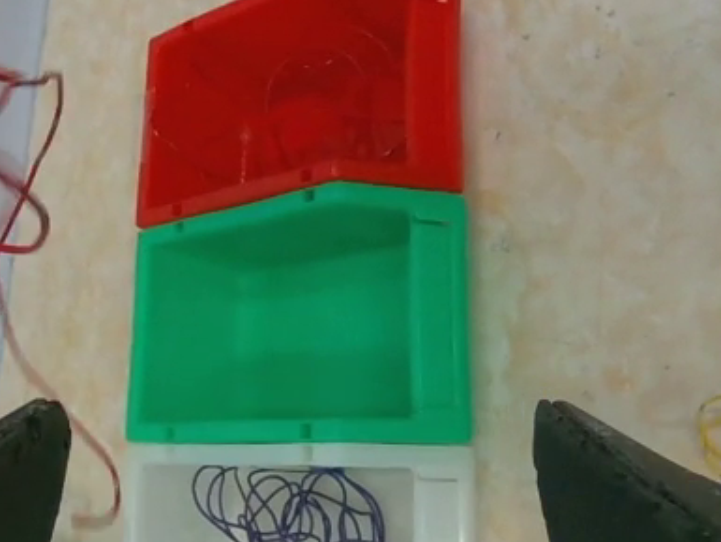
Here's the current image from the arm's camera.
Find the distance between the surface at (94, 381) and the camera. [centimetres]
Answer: About 57.3 cm from the camera.
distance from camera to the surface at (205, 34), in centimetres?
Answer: Its depth is about 46.8 cm.
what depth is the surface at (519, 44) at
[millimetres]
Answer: I'd estimate 436 mm.
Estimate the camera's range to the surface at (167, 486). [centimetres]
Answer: The depth is 42.7 cm.
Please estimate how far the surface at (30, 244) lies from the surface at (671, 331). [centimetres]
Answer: About 50.1 cm apart.
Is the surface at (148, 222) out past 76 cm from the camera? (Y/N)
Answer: N
